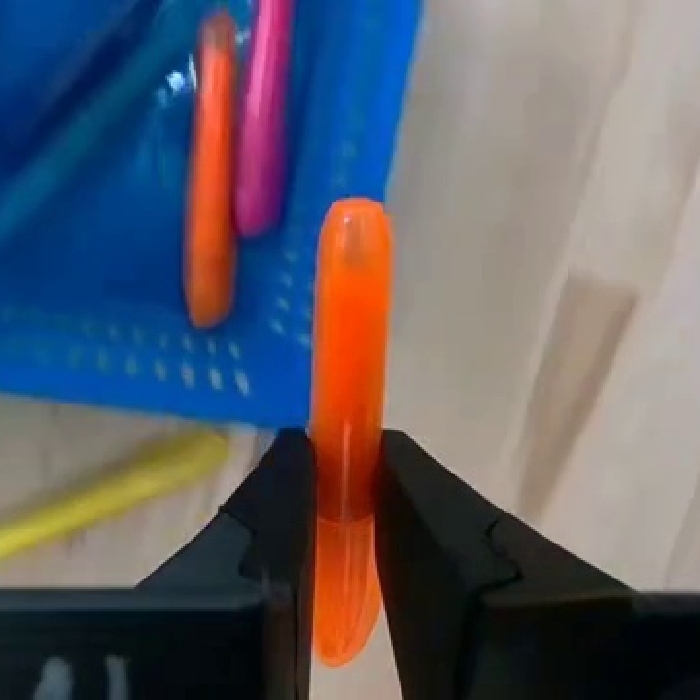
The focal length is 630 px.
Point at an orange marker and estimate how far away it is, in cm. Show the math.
Pixel: (347, 409)
Opposite edges: (309, 431), (379, 433)
Span in the image = √((379 - 309)² + (433 - 431)²) = 70 px
Actual span ≈ 1.1 cm
Distance from the camera = focal length · actual span / span in the image = 630 · 1.1 / 70 = 9.9 cm
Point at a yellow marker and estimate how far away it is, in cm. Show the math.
Pixel: (100, 492)
Opposite edges: (87, 474), (106, 519)
Span in the image = √((106 - 87)² + (519 - 474)²) = 49 px
Actual span ≈ 1.5 cm
Distance from the camera = focal length · actual span / span in the image = 630 · 1.5 / 49 = 19.3 cm
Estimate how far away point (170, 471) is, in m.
0.197
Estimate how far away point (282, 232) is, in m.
0.191
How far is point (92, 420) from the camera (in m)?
0.195
